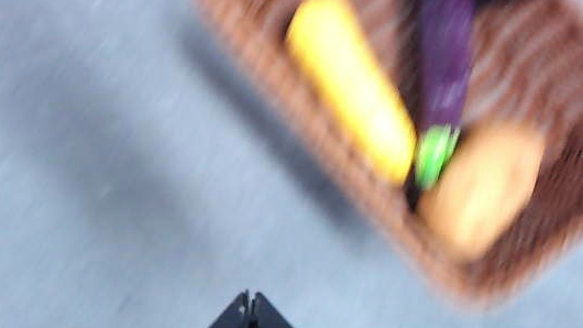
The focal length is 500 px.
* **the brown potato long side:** 10 cm
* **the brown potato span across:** 6 cm
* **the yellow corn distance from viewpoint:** 38 cm
